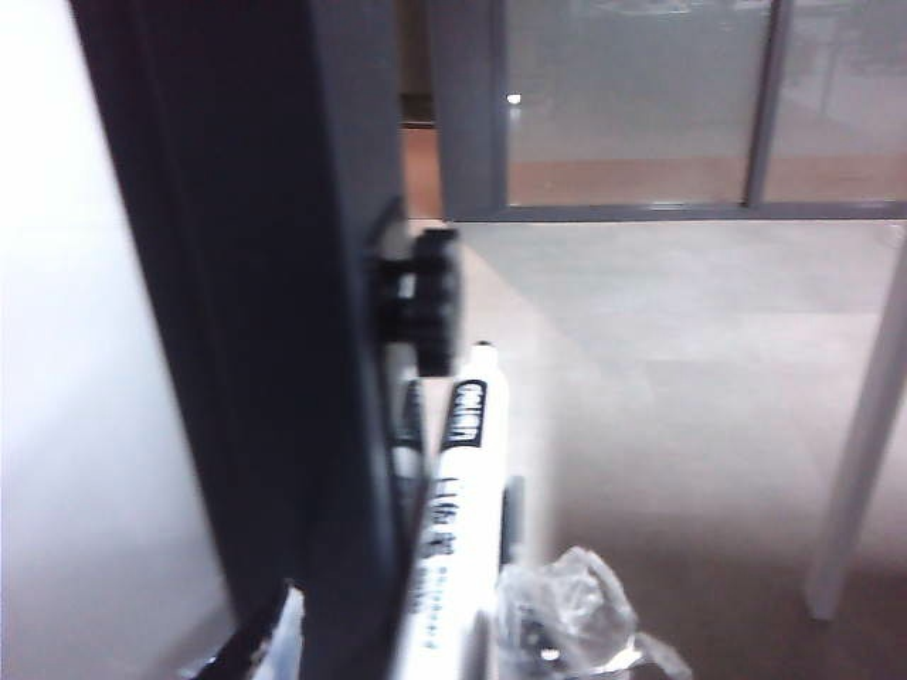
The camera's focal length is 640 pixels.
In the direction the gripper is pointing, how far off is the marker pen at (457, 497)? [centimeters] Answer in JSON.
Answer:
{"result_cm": 2}
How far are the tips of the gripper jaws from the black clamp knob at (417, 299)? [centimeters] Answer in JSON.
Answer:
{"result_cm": 4}
